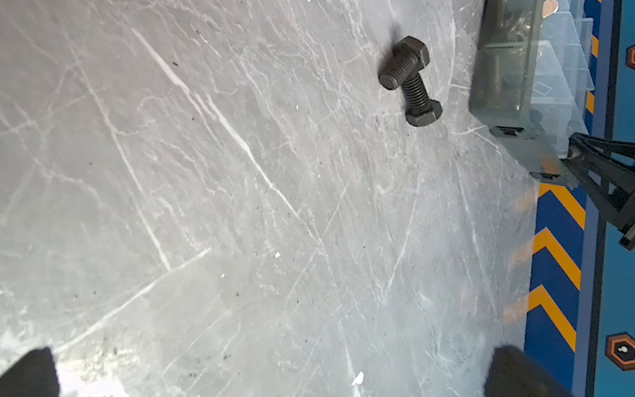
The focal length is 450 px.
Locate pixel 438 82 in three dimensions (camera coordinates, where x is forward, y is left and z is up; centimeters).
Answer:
(36.3, -9.5, 8.9)

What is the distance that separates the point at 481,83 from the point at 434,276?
0.169 meters

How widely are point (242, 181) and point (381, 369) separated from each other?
19.9 cm

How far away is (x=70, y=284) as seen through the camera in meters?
0.148

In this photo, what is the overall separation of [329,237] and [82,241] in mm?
147

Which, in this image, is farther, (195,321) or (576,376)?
(576,376)

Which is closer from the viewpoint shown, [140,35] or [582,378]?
[140,35]

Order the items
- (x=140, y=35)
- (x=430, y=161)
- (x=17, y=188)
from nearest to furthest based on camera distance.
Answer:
(x=17, y=188), (x=140, y=35), (x=430, y=161)

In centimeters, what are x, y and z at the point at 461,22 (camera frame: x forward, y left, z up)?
(38.9, -12.5, 14.5)

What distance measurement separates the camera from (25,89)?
0.406 feet

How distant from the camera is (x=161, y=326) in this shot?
0.181 meters

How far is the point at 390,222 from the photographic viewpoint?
32.6 centimetres

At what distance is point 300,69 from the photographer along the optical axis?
0.223 meters

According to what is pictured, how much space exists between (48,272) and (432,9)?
0.306 metres

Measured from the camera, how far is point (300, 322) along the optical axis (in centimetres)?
25.6

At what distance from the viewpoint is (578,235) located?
0.740 metres

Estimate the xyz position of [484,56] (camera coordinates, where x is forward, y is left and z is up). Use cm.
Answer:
(42.2, -15.4, 12.6)

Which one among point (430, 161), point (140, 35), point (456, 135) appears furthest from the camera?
point (456, 135)

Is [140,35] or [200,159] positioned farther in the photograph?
[200,159]

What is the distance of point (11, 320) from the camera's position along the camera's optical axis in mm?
135

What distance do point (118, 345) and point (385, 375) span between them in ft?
0.750

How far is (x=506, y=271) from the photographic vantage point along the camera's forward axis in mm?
590

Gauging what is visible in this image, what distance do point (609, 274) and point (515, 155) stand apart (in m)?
0.298
